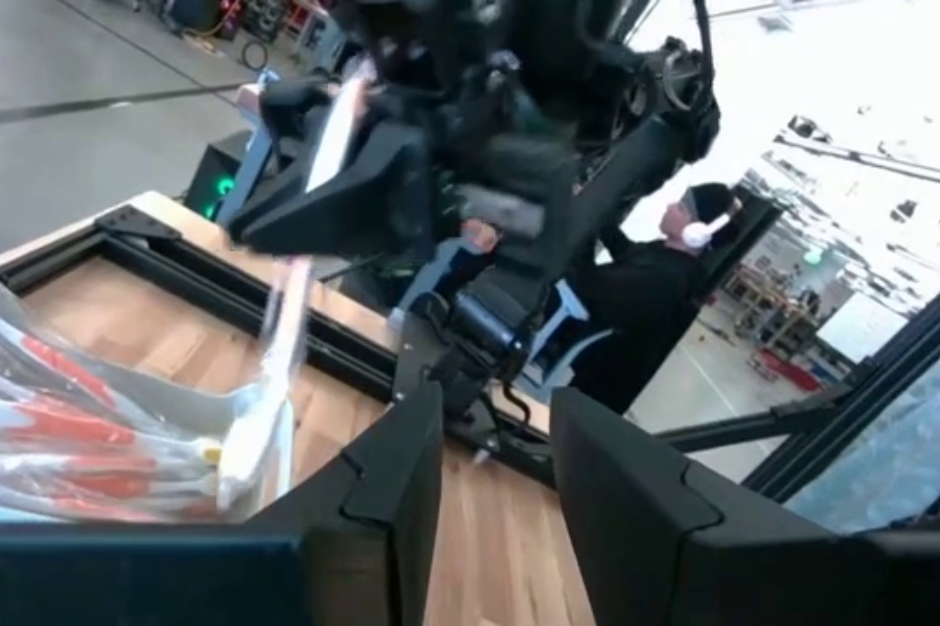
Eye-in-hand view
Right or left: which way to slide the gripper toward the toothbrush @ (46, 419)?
left
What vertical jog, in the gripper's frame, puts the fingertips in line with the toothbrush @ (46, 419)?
0.078m down
